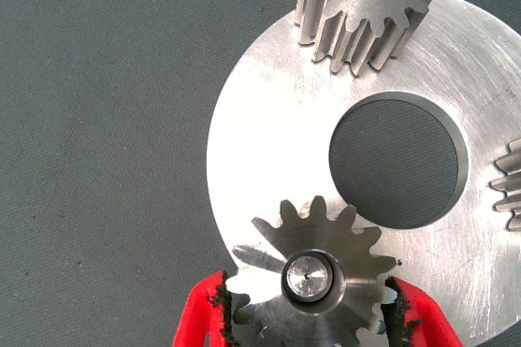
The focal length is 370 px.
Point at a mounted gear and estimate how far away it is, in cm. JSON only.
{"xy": [360, 17], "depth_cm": 10.7}
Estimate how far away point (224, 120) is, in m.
0.130
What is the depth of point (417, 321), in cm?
8.0
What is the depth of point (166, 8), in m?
0.143
